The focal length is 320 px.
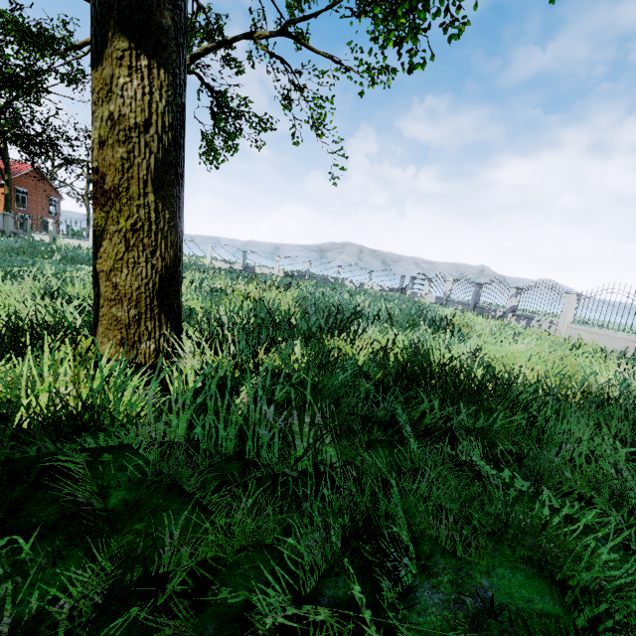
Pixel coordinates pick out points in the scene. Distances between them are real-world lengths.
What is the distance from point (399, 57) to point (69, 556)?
11.9 metres

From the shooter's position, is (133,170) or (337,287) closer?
(133,170)

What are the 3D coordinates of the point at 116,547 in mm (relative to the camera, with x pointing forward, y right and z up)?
(1588, -1005, -1144)

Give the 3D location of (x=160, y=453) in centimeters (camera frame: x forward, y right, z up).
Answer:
(253, -125, -108)

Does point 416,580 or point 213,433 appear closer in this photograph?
point 416,580

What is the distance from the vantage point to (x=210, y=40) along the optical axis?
33.7m

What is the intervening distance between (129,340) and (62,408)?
3.27ft

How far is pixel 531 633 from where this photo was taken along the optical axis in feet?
5.14

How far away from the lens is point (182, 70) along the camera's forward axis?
3.27 metres

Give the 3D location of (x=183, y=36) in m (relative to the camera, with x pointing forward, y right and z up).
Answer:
(3.20, -1.36, 2.84)

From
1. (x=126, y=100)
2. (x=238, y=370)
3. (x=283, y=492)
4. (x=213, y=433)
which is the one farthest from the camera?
(x=238, y=370)

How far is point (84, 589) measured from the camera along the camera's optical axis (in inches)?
56.0

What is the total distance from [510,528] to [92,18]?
5321 mm

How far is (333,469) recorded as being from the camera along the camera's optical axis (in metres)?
2.43

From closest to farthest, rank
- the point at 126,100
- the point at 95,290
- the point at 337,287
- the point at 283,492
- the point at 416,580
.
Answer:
the point at 416,580
the point at 283,492
the point at 126,100
the point at 95,290
the point at 337,287

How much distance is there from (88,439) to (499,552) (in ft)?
9.82

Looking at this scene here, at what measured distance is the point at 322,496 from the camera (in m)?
2.32

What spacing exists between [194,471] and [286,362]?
3.03 meters

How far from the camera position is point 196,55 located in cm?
1875

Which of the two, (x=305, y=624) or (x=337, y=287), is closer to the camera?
(x=305, y=624)

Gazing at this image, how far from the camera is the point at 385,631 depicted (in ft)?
4.91

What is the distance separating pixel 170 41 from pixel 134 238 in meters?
1.90

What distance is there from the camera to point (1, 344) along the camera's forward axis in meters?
3.42
